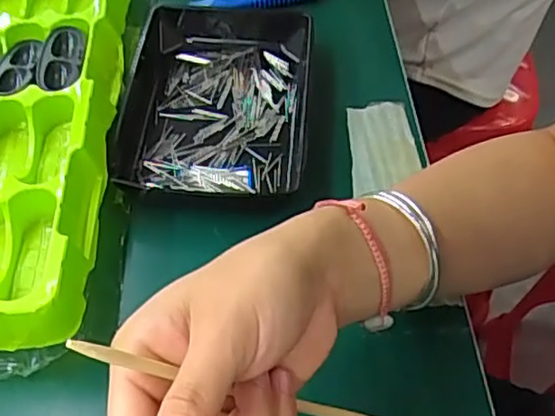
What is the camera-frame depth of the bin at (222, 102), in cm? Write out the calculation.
Opposite edges: (118, 108), (307, 108)
Actual size across the view ≈ 13.2 cm
Size in the image = 307 − 118 = 189 px
Focal length ≈ 640 px
Depth = focal length × actual size ÷ size in the image = 640 × 13.2 ÷ 189 = 44.7 cm
